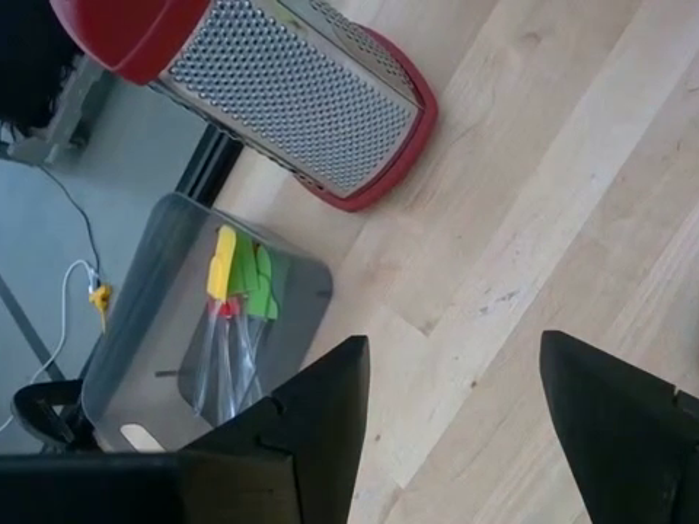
In the wrist camera frame, the gripper points at the grater by going up.
Depth-wise, along the approach, the grater lies in front of the fingers by 0.172m.
Measured left/right from the fingertips, the grater sits 0.065m to the left.
